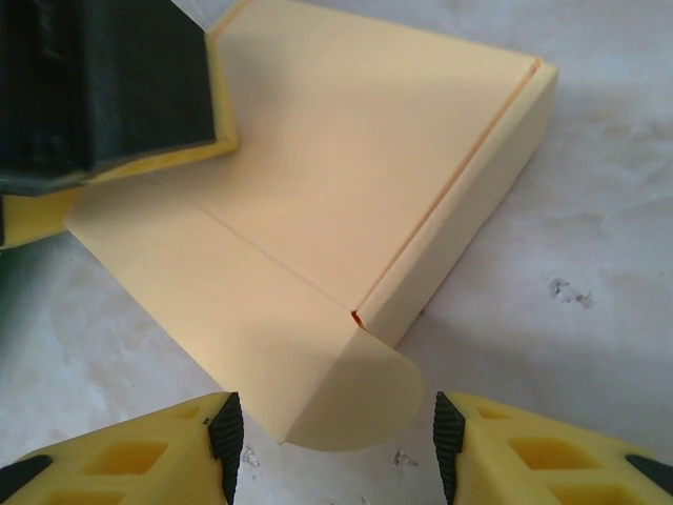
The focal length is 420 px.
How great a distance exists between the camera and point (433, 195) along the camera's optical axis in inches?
4.84

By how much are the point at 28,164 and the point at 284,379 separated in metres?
0.08

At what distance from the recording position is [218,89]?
0.423 feet

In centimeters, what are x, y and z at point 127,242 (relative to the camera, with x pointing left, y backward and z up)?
(8.0, -15.7, 0.6)

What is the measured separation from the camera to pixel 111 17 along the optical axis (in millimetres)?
103

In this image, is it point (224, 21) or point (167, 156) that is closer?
point (167, 156)

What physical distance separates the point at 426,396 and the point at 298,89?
122 millimetres

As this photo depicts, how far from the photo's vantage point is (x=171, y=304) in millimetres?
138

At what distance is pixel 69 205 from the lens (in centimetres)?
18.3

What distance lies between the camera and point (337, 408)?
4.52 inches

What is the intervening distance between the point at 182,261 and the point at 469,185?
0.321ft

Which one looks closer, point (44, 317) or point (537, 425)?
point (537, 425)

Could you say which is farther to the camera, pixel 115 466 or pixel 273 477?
pixel 273 477

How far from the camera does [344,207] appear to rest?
13.1 cm

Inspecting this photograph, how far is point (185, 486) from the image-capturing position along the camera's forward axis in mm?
63

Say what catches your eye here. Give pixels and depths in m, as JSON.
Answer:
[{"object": "paper box", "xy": [347, 158], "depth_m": 0.138}]

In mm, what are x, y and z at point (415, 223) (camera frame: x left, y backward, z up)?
(-23, -121, 10)

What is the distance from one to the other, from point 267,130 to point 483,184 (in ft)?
0.26
